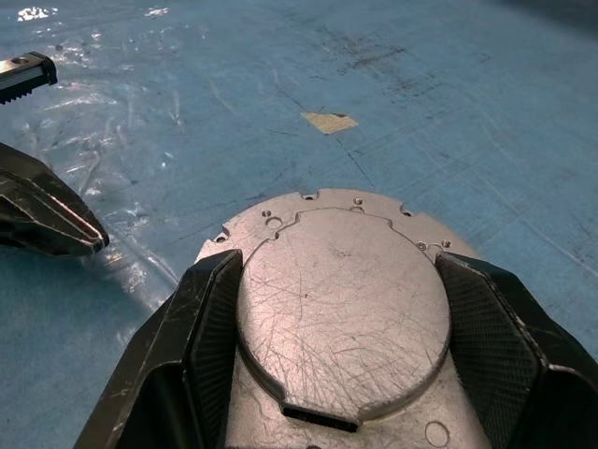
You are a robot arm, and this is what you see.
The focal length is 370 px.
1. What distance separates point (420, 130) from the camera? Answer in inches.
Around 8.8 in.
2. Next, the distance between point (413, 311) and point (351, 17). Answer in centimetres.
Around 32.2 cm, point to point.
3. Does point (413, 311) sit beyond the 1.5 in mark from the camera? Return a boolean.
true
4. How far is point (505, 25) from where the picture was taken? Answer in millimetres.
About 338 mm.
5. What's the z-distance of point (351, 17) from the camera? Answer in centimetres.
Close to 33.1 cm.
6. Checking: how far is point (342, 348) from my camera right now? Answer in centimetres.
I'd say 8.3 cm.
